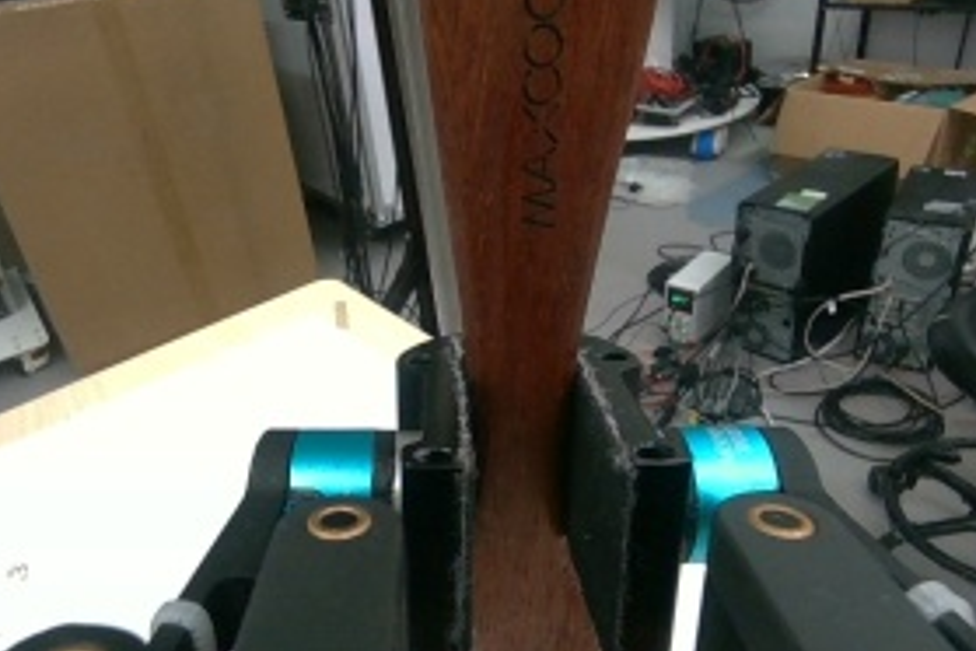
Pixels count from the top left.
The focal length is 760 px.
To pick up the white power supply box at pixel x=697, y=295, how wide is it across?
Approximately 166 mm.
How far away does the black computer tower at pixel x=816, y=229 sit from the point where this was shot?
1557 mm, roughly.
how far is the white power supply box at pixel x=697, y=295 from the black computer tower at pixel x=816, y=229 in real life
Close to 293 mm.
